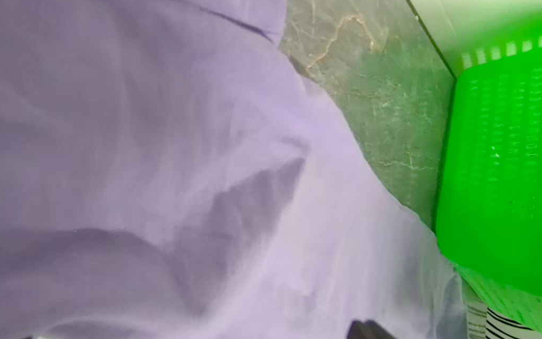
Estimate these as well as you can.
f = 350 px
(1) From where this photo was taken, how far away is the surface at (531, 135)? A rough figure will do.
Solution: Looking through the camera, the surface at (531, 135) is about 36 centimetres away.
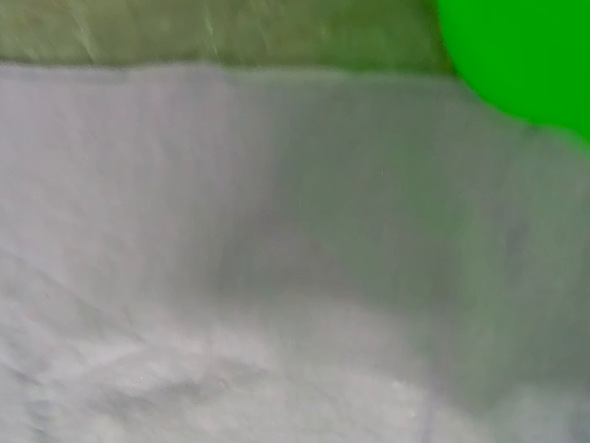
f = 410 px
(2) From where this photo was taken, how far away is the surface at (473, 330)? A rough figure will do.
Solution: Looking through the camera, the surface at (473, 330) is about 13 centimetres away.
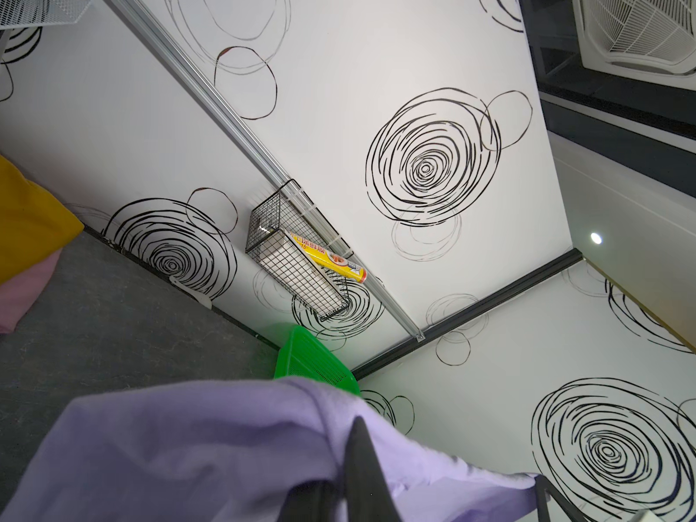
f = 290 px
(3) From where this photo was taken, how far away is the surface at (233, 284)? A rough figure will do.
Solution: Looking through the camera, the surface at (233, 284) is about 83 centimetres away.
